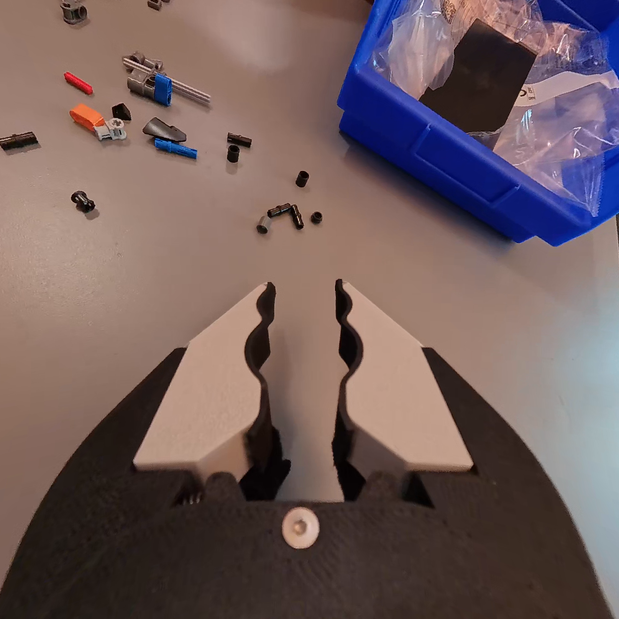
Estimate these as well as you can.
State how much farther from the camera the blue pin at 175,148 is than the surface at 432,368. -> 10.2 cm.
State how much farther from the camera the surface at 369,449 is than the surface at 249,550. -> 2.2 cm.
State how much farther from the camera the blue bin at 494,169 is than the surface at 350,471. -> 6.2 cm.
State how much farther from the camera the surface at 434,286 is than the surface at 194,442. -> 16.0 cm.
